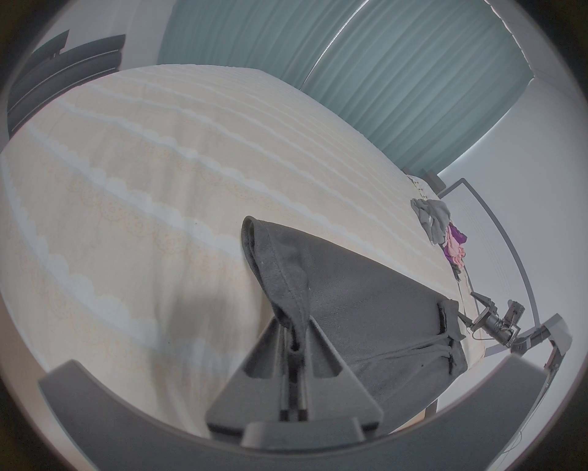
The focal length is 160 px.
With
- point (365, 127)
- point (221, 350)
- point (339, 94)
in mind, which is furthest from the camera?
point (365, 127)

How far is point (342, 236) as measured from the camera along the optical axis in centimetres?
19.5

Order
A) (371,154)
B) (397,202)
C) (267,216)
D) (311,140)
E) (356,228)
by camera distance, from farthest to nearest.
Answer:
(371,154)
(397,202)
(311,140)
(356,228)
(267,216)

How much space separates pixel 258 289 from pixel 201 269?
0.042 m

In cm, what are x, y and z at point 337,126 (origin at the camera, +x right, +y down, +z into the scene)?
(19.6, -49.0, 61.2)

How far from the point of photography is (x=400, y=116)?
1059 mm

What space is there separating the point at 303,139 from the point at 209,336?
0.348 m

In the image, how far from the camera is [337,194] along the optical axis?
0.800ft

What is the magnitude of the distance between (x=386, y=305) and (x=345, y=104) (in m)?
1.593

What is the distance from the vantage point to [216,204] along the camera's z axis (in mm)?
127

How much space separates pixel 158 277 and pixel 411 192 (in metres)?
1.082

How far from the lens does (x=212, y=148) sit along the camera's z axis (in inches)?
6.11

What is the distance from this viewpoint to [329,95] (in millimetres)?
1074

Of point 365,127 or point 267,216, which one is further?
point 365,127

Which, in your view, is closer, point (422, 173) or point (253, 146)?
point (253, 146)

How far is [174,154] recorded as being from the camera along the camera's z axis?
0.410ft

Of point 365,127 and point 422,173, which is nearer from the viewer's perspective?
point 365,127

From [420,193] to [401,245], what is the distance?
115.6 cm

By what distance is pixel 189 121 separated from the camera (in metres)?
0.158

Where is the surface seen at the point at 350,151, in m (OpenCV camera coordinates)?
(0.180, -0.265, 0.448)

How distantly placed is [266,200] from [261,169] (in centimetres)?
4.8

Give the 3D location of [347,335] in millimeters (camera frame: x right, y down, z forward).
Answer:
(48, 89, 123)

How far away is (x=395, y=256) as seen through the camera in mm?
253
